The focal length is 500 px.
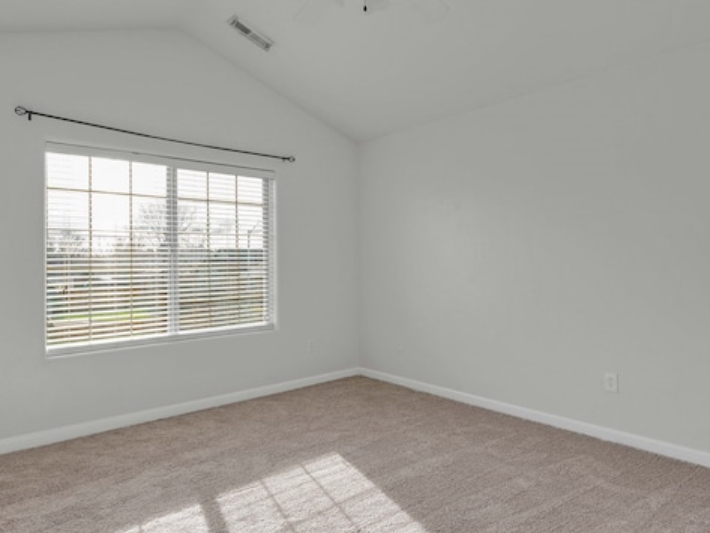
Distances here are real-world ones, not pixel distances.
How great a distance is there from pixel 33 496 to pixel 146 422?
1178 mm

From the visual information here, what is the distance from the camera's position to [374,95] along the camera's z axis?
4.31 m

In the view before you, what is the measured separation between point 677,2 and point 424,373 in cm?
330

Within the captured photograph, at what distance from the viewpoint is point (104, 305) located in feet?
12.3

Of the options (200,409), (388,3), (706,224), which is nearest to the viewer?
(388,3)

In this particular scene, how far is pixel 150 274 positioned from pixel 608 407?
347 cm

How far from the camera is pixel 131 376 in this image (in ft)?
12.6

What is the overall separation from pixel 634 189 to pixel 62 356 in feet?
13.1

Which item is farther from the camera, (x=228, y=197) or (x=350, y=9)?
(x=228, y=197)

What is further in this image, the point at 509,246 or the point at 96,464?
the point at 509,246

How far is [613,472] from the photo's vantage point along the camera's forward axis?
9.39 ft

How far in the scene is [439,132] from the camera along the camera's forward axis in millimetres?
4442

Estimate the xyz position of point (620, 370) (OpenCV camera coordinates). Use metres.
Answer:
(1.73, 0.67, 3.29)

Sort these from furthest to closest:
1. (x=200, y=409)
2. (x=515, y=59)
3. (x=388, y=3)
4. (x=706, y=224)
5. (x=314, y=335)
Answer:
(x=314, y=335) → (x=200, y=409) → (x=515, y=59) → (x=706, y=224) → (x=388, y=3)

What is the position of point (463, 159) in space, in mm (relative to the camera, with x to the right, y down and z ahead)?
(915, -904, 4251)

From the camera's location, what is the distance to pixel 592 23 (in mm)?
2944

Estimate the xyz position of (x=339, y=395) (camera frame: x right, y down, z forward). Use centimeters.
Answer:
(-13, 115, 454)

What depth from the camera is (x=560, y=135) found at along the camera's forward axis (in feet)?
11.7

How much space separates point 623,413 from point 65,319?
384cm

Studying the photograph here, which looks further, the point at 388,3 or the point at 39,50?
the point at 39,50

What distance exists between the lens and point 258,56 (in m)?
4.19

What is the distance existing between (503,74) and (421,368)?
8.56ft

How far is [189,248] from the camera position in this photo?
13.8 feet
